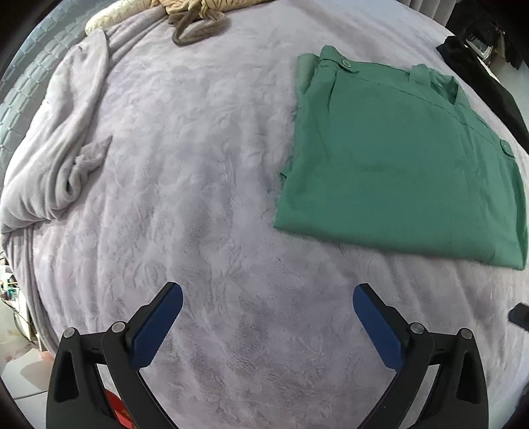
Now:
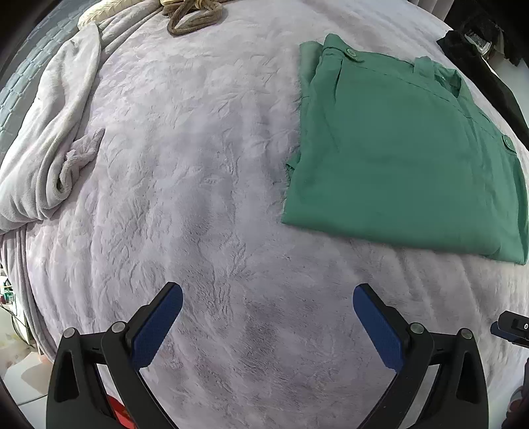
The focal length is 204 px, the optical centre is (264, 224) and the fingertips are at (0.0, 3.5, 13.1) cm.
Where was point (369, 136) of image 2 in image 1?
[360, 146]
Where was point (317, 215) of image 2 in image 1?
[307, 221]
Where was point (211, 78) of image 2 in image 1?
[213, 89]
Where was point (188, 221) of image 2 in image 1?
[189, 225]
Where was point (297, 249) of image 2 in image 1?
[288, 253]
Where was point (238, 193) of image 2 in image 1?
[235, 200]
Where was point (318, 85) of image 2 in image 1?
[311, 97]
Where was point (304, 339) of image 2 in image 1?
[293, 337]
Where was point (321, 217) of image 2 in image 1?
[311, 223]
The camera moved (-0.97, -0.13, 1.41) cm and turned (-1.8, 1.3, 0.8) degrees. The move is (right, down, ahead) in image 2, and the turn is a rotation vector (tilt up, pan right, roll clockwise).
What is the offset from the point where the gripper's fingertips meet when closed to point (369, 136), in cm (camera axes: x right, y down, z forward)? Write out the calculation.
Match in image 1: (360, 146)
Lens distortion: too large to triangulate
Depth by eye ≈ 16.3 cm
Right of the camera ≈ 10.0 cm
Down from the camera ≈ -8.4 cm
Offset = (right, down, depth) - fingertips = (10.0, -8.4, 16.3) - (0.0, 3.5, 13.1) = (10.0, -11.9, 3.2) cm
Between the fingers? no
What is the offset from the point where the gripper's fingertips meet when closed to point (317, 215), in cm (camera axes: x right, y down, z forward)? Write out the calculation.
Match in image 1: (307, 221)
Lens distortion: too large to triangulate
Depth by eye ≈ 16.4 cm
Right of the camera = (x - centre x) · depth / focal length = (317 - 264) · 16.4 / 204 = 4.3 cm
Down from the camera = (y - centre y) · depth / focal length = (215 - 224) · 16.4 / 204 = -0.7 cm
Offset = (right, down, depth) - fingertips = (4.3, -0.7, 16.4) - (0.0, 3.5, 13.1) = (4.3, -4.2, 3.3) cm
Between the fingers? no
